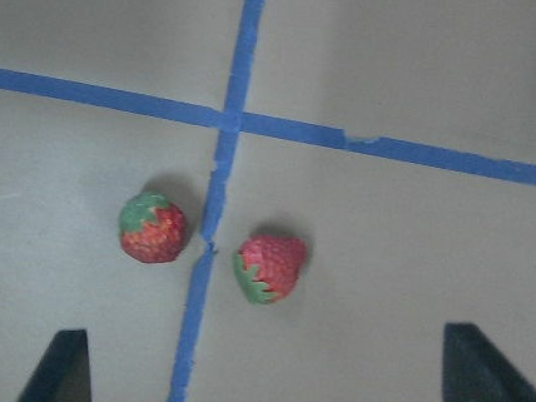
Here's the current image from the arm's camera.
Query: If the end effector travels 2 inches straight along where it's pointed, does it stop short of the strawberry at (268, 261)? True or false?
Result: true
Query: Measure the sideways offset of the strawberry at (268, 261) from the jaws.
Result: right 0.4 inches
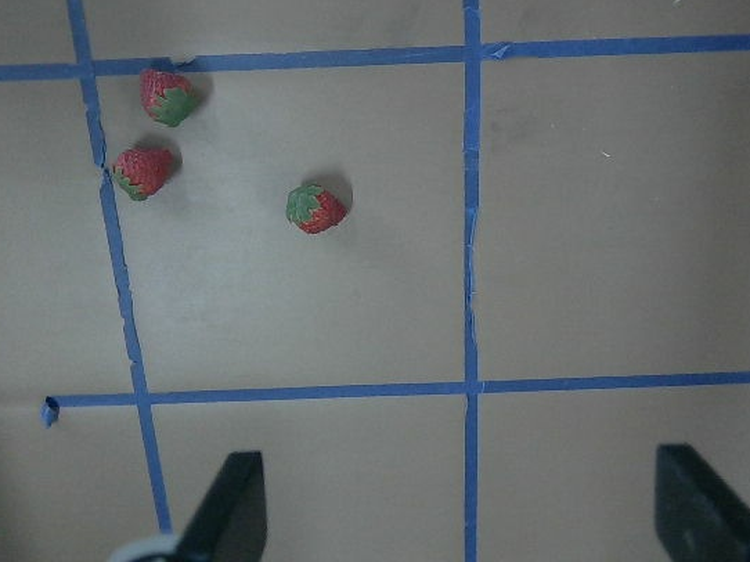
Query: If the end effector travels 23 inches straight along where it's pointed, does it stop short of the strawberry at (314, 209)? True or false?
Result: false
Query: Measure the sideways offset of the strawberry at (314, 209) from the jaws.
Result: left 2.8 inches
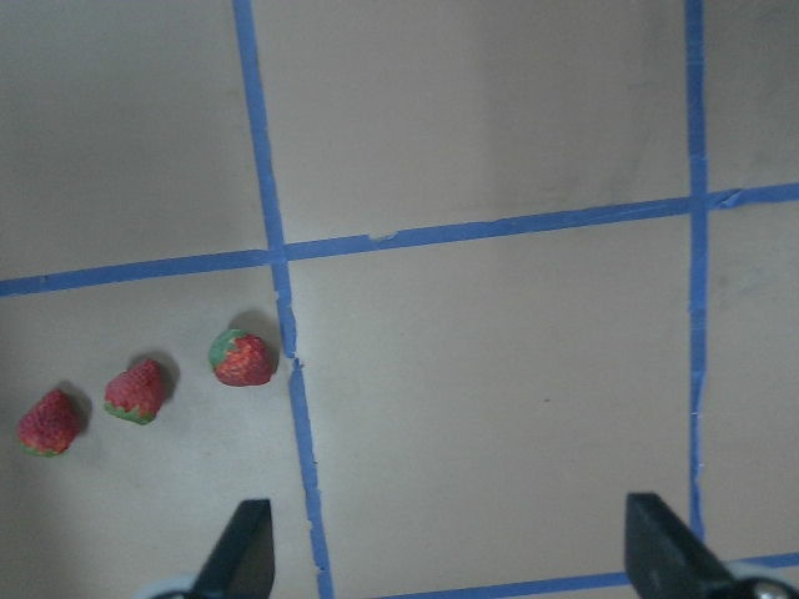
Query: If the end effector travels 20 inches straight along where it's pointed, does it stop short of the strawberry at (48, 427)? True or false?
Result: false
Query: Measure the sideways offset of the strawberry at (48, 427) from the jaws.
Result: left 8.4 inches
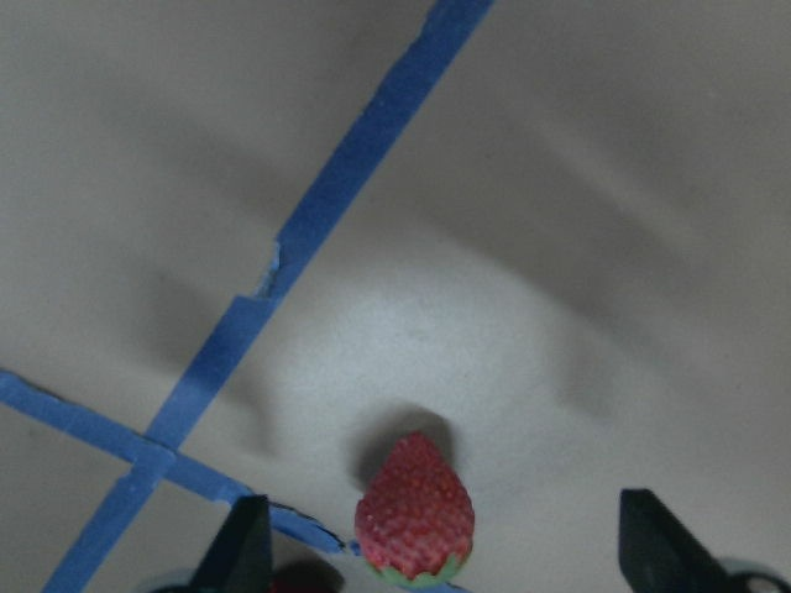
Query: Measure the sideways offset of the strawberry at (413, 518) from the jaws.
Result: left 0.3 inches
